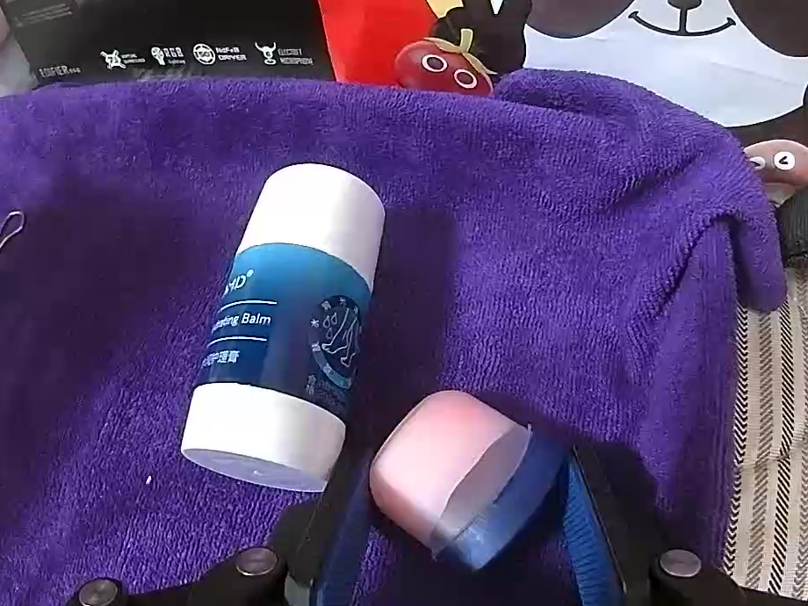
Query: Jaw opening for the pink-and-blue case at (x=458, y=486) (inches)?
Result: Around 1.4in.
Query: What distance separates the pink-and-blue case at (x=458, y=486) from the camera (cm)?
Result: Around 10.5cm.
